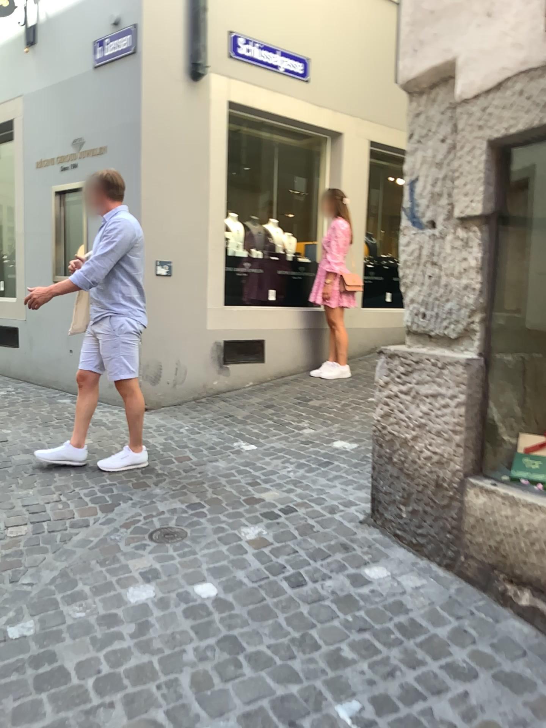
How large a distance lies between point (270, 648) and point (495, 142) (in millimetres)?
1926

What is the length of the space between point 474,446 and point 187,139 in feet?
12.2

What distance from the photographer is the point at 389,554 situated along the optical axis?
2.54m

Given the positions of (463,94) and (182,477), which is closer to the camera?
(463,94)

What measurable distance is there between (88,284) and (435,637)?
8.03 ft

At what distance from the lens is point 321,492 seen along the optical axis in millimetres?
3195

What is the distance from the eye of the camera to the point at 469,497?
231 cm

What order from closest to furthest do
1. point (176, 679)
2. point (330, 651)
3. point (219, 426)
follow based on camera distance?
1. point (176, 679)
2. point (330, 651)
3. point (219, 426)

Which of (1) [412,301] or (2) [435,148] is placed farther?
(1) [412,301]

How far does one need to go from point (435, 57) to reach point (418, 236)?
70cm

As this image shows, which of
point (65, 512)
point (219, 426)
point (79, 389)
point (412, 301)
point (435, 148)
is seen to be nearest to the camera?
point (435, 148)

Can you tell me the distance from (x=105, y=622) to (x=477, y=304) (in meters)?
1.78

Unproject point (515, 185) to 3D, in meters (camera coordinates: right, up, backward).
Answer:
(0.92, 0.67, -2.30)

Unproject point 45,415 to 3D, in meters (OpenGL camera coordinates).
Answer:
(-1.78, -0.42, -4.72)

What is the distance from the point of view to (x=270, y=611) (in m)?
2.16

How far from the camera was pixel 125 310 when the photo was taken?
339cm

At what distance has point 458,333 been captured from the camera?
2406mm

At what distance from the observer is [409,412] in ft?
8.41

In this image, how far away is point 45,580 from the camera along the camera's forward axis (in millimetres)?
2367

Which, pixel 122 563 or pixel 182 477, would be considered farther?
pixel 182 477

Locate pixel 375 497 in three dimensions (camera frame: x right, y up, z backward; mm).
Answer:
(471, -632, -2816)

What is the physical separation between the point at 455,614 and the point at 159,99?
13.8 ft

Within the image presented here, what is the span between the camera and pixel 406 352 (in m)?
2.62
